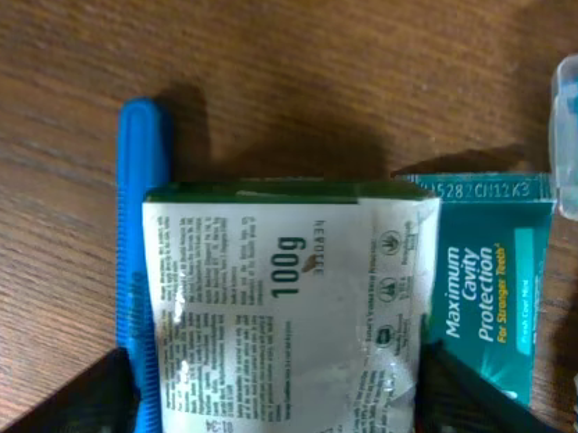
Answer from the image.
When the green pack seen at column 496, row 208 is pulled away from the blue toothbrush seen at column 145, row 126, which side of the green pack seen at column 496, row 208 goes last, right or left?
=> left
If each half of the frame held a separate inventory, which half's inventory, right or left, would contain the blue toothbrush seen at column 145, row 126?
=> left
